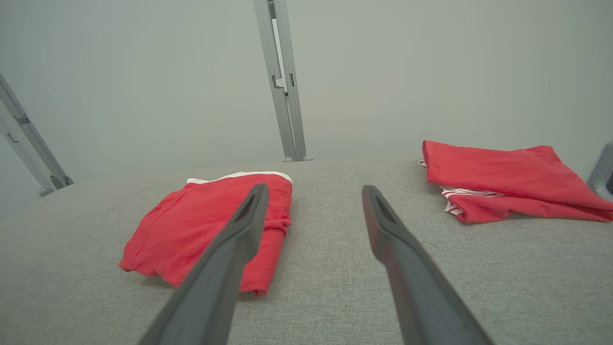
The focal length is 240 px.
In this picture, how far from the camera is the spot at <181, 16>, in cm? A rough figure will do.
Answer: Around 63 cm
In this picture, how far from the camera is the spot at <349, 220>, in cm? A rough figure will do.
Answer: Around 30 cm
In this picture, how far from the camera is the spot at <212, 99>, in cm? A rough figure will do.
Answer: Around 74 cm
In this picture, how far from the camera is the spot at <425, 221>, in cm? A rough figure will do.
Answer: Around 29 cm
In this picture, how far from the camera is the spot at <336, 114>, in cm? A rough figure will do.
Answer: Around 72 cm
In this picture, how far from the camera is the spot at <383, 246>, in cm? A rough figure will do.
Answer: Around 8 cm
